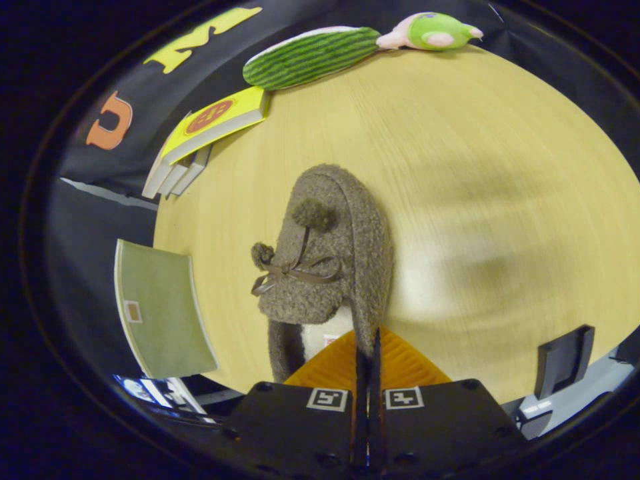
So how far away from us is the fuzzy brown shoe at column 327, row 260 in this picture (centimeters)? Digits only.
14.3
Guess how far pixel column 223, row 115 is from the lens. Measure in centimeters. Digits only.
37.8
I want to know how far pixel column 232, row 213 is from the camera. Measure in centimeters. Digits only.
34.2
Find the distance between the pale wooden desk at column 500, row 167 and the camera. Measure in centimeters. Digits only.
14.3
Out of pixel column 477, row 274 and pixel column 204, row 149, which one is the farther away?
pixel column 204, row 149
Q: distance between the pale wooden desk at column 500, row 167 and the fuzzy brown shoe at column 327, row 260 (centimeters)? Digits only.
18.8
